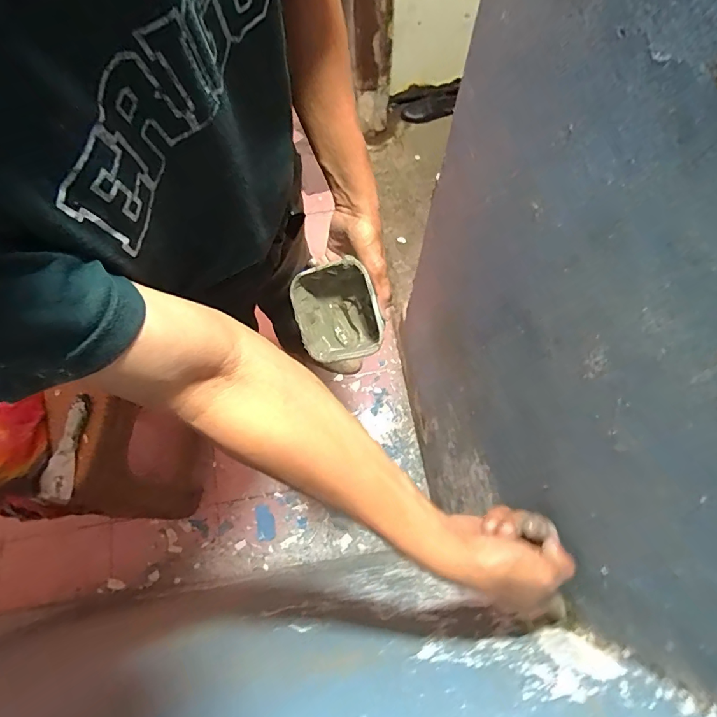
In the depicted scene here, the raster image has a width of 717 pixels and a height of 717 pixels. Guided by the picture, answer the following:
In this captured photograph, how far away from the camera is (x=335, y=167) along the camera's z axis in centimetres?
48.9

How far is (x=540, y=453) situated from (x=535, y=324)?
12.8 cm

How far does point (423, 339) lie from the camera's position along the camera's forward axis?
0.934 meters

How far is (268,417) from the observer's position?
332 mm

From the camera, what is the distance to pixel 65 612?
1133 millimetres

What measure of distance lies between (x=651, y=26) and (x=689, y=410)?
0.188 metres

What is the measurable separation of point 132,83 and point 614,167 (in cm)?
27.6

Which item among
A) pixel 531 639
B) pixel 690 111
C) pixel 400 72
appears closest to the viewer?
pixel 690 111

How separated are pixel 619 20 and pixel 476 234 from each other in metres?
0.266

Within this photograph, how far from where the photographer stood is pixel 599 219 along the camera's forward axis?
0.904 ft

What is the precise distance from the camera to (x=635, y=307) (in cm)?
25.4

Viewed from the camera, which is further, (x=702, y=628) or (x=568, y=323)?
(x=568, y=323)

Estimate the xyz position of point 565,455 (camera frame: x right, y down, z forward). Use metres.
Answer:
(0.177, 0.083, 0.375)

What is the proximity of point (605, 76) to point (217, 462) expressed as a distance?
4.073 ft

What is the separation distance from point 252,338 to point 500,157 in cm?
27.4

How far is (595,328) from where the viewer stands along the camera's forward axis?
29.8 centimetres

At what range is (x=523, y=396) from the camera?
447 millimetres

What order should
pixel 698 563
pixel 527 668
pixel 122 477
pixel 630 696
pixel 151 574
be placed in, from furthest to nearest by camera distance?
pixel 151 574 → pixel 122 477 → pixel 527 668 → pixel 630 696 → pixel 698 563

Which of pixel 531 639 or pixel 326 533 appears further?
pixel 326 533

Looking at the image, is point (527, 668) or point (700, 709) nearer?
point (700, 709)

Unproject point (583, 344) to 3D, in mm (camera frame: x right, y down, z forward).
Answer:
(162, -10, 316)

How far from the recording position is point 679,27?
0.194 metres

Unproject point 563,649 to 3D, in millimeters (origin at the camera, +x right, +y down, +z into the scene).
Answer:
(171, 242, 366)
